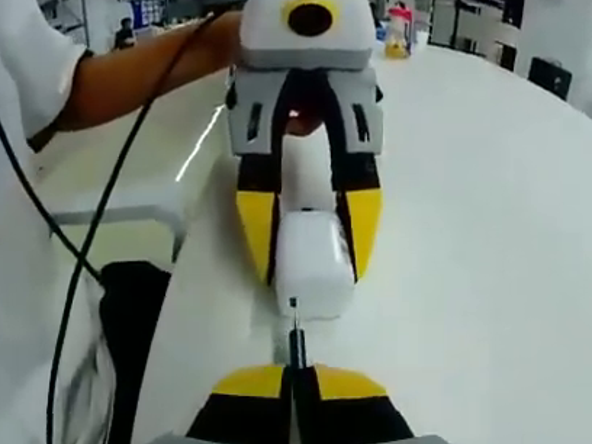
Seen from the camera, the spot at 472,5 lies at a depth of 397.9 cm.
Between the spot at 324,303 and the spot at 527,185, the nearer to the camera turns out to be the spot at 324,303.
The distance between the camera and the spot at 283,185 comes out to 25.2 cm.
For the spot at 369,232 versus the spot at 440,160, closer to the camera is the spot at 369,232.
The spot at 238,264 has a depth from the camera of 18.5 cm.
